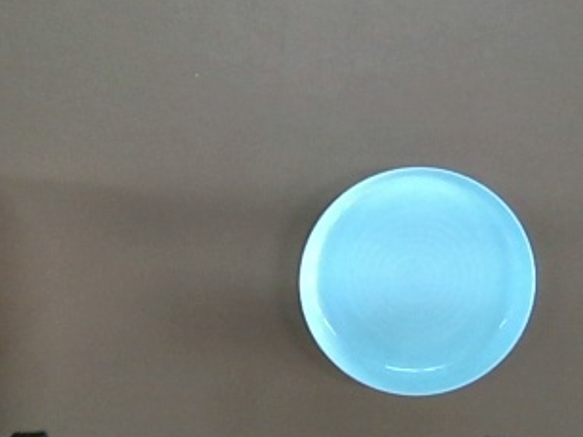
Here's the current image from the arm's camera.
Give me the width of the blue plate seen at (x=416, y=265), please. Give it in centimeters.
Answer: 18.2
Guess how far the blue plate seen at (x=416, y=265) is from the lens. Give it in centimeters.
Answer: 58.6
